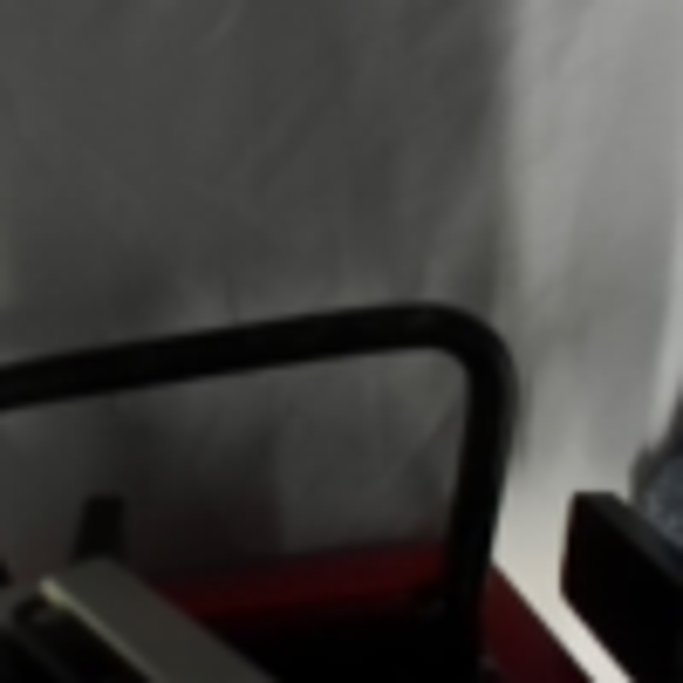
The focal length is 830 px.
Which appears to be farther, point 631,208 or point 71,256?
point 631,208

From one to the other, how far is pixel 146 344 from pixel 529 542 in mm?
106

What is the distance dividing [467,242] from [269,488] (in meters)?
0.07

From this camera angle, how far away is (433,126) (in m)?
0.17

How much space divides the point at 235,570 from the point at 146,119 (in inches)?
4.09

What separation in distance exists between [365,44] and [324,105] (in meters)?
0.01

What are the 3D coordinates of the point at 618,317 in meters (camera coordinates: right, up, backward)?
(0.059, 0.005, -0.197)

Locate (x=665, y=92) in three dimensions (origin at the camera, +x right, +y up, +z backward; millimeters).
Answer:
(62, 49, -184)

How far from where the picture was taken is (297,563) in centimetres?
19.5

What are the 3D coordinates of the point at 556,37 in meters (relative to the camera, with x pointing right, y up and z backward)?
(0.040, 0.058, -0.175)

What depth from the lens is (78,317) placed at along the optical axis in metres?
0.17

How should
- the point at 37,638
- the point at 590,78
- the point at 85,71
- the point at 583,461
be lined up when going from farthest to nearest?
the point at 583,461
the point at 590,78
the point at 85,71
the point at 37,638

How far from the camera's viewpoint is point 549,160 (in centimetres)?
18.2

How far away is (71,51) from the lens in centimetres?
15.2

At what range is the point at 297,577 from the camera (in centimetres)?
18.4

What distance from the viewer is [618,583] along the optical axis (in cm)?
13.8

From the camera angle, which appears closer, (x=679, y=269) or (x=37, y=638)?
(x=37, y=638)

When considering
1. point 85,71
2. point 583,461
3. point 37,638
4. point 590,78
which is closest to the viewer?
point 37,638

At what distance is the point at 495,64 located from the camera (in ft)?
0.57

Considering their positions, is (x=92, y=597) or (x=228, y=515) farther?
(x=228, y=515)

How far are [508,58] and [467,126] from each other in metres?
0.01

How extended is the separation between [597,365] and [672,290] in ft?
0.07

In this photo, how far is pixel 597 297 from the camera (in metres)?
0.19
